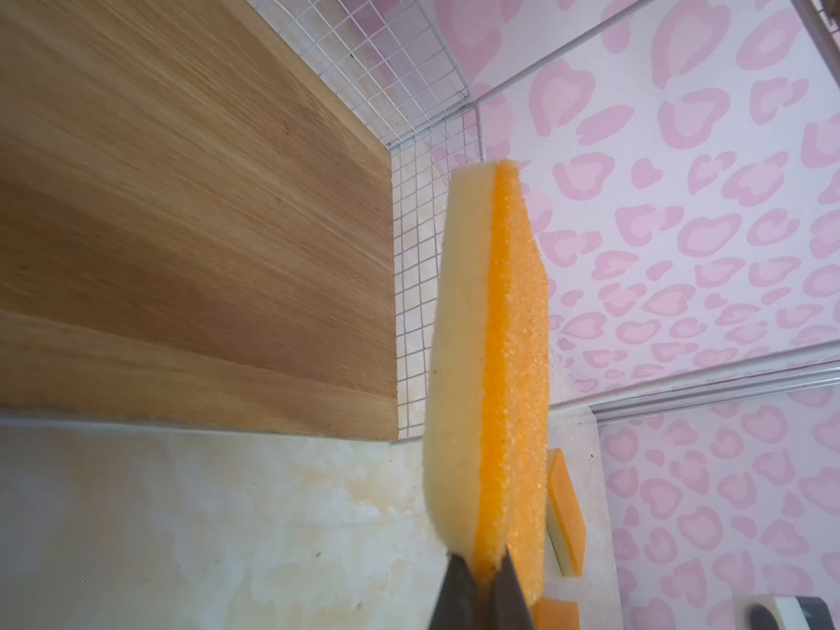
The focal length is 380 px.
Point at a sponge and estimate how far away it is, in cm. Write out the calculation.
Position in the image: (486, 430)
Opposite edges: (481, 598), (491, 163)
Span in the image = sqrt((491 - 481)^2 + (598 - 163)^2) = 435 px
Actual span ≈ 9.9 cm
Distance from the camera = focal length * actual span / span in the image = 380 * 9.9 / 435 = 8.6 cm
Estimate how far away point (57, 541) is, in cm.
10.2
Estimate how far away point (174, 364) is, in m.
0.123
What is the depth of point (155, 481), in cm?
12.3
